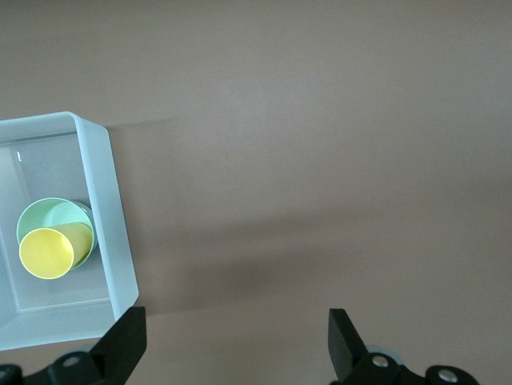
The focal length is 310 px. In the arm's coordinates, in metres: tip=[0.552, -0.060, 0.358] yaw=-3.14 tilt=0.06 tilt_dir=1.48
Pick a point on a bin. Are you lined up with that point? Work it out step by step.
Bin: at (100, 208)
Going straight down, the gripper lands at: (253, 200)
Error right in the picture ≈ -0.217 m
Error up in the picture ≈ 0.007 m (measured in the arm's xy plane; from this camera angle, the point appears below the landing spot)
Picture right, in the arm's axes = (cos(yaw), sin(yaw)) = (cos(-3.14), sin(-3.14)) = (-1.000, -0.002)
Picture up, in the arm's axes = (-sin(yaw), cos(yaw)) = (0.002, -1.000)
Move = error right × picture right + error up × picture up = -0.217 × (-1.000, -0.002) + 0.007 × (0.002, -1.000) = (0.217, -0.007) m
New position = tip + move = (0.552, -0.060) + (0.217, -0.007) = (0.769, -0.067) m
Length of the move = √(0.217² + (-0.007)²) = 0.217 m
Lined up (within 0.02 m)? 0.217 ≥ 0.02, so no
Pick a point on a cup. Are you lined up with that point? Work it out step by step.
Cup: at (47, 252)
Going straight down, the gripper lands at: (253, 200)
Error right in the picture ≈ -0.299 m
Error up in the picture ≈ -0.057 m
Picture right, in the arm's axes = (cos(yaw), sin(yaw)) = (cos(-3.14), sin(-3.14)) = (-1.000, -0.002)
Picture up, in the arm's axes = (-sin(yaw), cos(yaw)) = (0.002, -1.000)
Move = error right × picture right + error up × picture up = -0.299 × (-1.000, -0.002) + (-0.057) × (0.002, -1.000) = (0.299, 0.058) m
New position = tip + move = (0.552, -0.060) + (0.299, 0.058) = (0.851, -0.002) m
Length of the move = √(0.299² + 0.058²) = 0.305 m
Lined up (within 0.02 m)? 0.305 ≥ 0.02, so no
